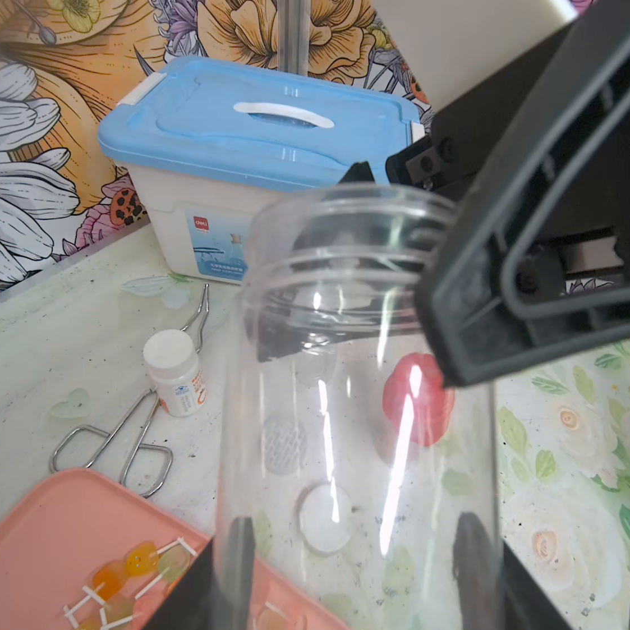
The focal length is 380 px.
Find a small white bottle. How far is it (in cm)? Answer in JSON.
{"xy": [173, 363], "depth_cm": 33.5}
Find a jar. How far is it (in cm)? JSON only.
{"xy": [355, 543], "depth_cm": 5.5}
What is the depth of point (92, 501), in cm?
32.7
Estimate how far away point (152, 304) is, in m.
0.476
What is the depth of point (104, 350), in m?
0.425
